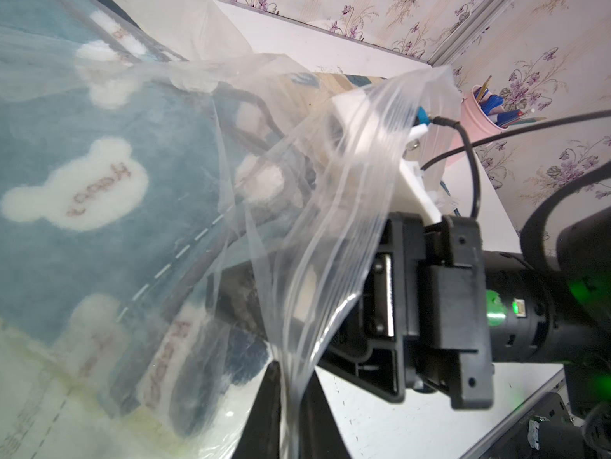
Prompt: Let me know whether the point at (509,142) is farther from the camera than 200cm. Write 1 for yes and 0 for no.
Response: 0

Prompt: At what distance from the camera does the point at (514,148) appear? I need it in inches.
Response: 26.1

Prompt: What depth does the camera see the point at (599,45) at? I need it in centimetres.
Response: 53.6

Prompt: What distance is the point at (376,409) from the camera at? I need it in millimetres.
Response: 309

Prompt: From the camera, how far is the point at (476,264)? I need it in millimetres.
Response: 111

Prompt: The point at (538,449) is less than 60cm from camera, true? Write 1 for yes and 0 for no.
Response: 1

